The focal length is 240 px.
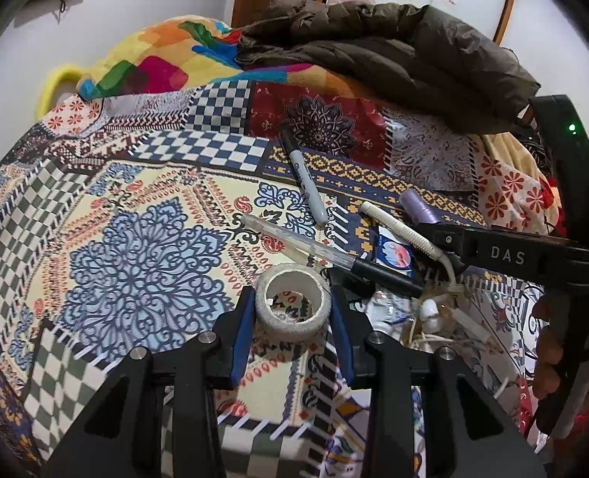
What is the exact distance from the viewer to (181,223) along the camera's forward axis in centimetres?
15.7

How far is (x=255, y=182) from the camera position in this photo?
19.3cm

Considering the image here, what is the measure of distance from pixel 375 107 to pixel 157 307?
340mm

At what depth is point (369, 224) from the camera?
0.616ft

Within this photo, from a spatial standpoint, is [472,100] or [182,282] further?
[472,100]

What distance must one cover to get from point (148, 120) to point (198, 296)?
1.198 feet

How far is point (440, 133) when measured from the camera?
0.282m

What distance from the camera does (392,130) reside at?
28.1cm

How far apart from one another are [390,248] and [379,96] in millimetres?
251

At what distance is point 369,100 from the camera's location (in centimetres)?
28.1

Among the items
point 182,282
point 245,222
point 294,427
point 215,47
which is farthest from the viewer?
point 215,47

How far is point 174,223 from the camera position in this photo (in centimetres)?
15.6

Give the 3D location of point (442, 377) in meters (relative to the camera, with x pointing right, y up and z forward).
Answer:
(0.046, -0.044, 0.053)

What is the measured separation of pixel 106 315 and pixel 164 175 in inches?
5.12

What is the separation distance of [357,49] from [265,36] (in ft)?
0.798

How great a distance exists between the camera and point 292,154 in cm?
21.0

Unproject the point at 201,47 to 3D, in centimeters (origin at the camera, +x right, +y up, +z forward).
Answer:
(-20.9, 42.8, 37.0)

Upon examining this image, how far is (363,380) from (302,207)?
141mm

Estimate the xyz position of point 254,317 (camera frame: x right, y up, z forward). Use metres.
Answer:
(-0.019, -0.037, 0.105)

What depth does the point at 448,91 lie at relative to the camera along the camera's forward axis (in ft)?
0.745

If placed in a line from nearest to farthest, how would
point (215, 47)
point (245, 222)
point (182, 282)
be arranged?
point (182, 282) → point (245, 222) → point (215, 47)

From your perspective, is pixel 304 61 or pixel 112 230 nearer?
pixel 112 230

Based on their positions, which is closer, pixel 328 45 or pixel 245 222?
pixel 245 222
